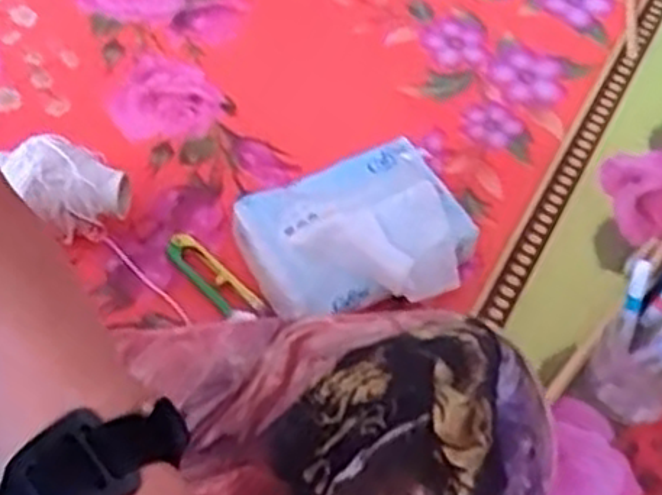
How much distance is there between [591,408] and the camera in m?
0.614

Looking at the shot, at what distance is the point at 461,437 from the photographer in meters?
0.435

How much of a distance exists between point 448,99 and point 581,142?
108mm

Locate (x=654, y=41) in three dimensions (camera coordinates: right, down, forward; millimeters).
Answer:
(277, -177, 821)

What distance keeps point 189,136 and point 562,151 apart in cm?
28.4

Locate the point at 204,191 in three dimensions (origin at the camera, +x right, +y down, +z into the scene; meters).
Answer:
(-0.090, -0.040, 0.680)

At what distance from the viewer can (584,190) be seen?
71.8 cm

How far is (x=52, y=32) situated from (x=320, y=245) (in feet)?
1.007

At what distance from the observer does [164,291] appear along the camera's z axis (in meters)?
0.631

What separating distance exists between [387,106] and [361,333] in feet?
1.045

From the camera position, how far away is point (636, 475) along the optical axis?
0.599 m

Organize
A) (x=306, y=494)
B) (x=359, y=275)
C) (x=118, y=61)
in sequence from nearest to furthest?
(x=306, y=494) < (x=359, y=275) < (x=118, y=61)

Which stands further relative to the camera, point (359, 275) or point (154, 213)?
point (154, 213)

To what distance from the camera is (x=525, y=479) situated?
44.6cm

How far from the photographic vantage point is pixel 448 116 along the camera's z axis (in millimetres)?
741

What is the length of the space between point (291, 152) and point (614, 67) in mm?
295

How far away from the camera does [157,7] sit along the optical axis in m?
0.779

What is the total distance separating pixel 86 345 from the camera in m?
0.348

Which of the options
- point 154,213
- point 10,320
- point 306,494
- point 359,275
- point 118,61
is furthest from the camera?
point 118,61

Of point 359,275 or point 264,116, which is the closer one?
point 359,275

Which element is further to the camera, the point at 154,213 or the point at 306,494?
the point at 154,213

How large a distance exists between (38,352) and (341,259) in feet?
0.979

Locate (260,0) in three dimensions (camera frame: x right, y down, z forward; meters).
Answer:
(-0.060, -0.207, 0.794)
